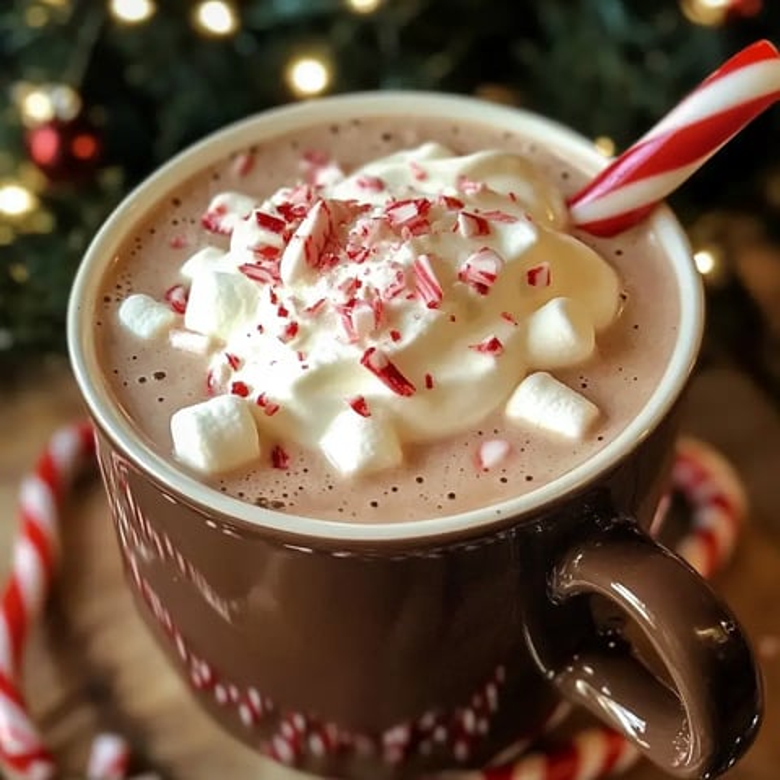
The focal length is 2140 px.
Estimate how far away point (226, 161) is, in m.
0.339
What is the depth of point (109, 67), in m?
0.414
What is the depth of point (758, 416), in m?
0.400
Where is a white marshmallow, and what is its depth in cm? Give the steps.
Position in the image: (551, 407)
Edge pixels: (512, 394), (595, 420)
Apparent size = √((595 - 512)² + (420 - 394)²) = 87 px
True size ≈ 1.2 cm
Distance = focal length × true size / apparent size = 2140 × 1.2 / 87 = 29.5 cm
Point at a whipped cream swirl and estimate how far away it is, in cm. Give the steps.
Position in the image: (390, 299)
Edge pixels: (173, 338), (602, 260)
Apparent size = √((602 - 173)² + (338 - 260)²) = 436 px
True size ≈ 6.1 cm
Distance = focal length × true size / apparent size = 2140 × 6.1 / 436 = 29.9 cm
